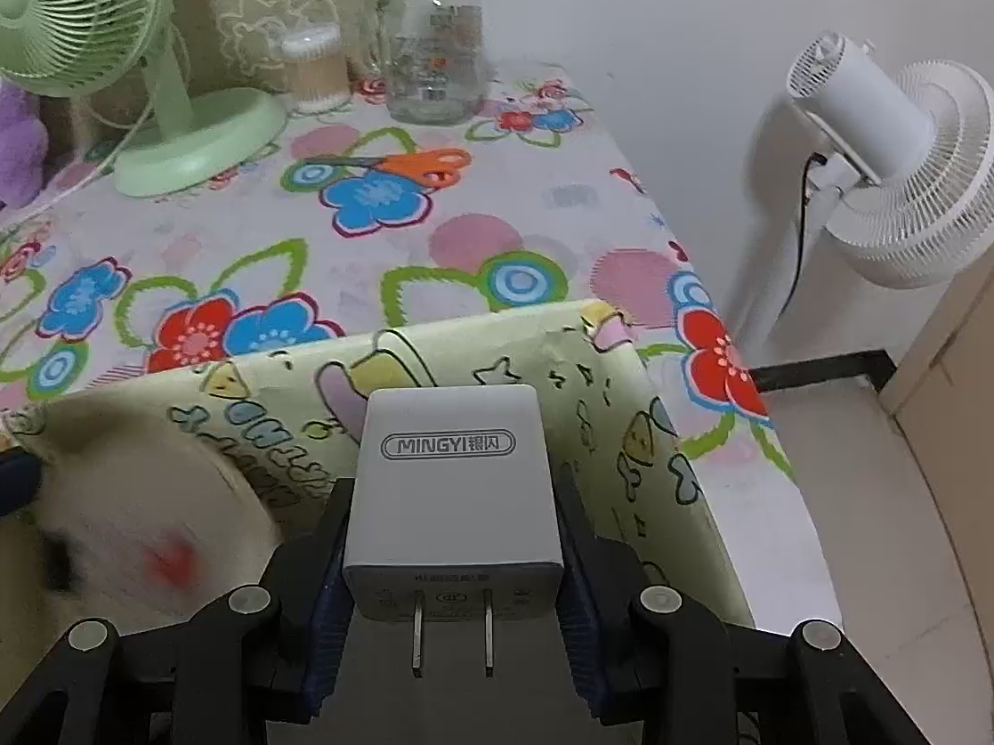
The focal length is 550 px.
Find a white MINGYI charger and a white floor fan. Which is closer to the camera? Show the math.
White MINGYI charger: at (454, 487), depth ≈ 10.1 cm
White floor fan: at (903, 166), depth ≈ 39.0 cm
Depths: 10.1 < 39.0
Answer: white MINGYI charger
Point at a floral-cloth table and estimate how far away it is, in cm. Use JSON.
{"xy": [369, 229], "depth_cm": 32.9}
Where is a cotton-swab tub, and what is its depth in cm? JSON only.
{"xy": [311, 68], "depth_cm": 42.8}
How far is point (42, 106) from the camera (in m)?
0.43
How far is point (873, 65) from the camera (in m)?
0.35
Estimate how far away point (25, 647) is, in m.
0.11
